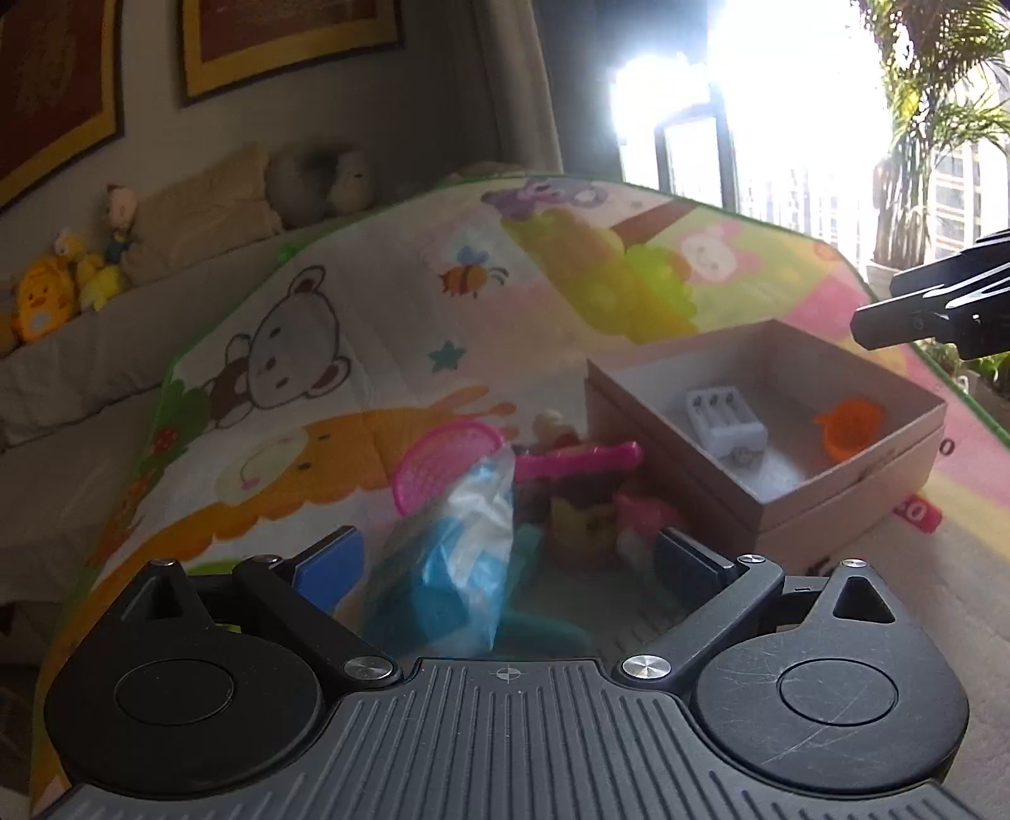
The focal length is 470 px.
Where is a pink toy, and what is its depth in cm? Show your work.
Location: (447, 451)
Edges: (393, 494), (485, 423)
Size in the image = sqrt((485 - 393)^2 + (494 - 423)^2) = 116 px
Physical size: about 7.8 cm
Distance from the camera = focal length * physical size / size in the image = 470 * 7.8 / 116 = 31.6 cm
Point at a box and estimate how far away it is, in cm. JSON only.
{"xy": [794, 505], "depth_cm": 18.1}
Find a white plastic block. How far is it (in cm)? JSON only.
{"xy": [727, 428], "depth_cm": 32.4}
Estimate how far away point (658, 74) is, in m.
1.79
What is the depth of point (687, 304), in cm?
49.9
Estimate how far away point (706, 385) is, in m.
0.38
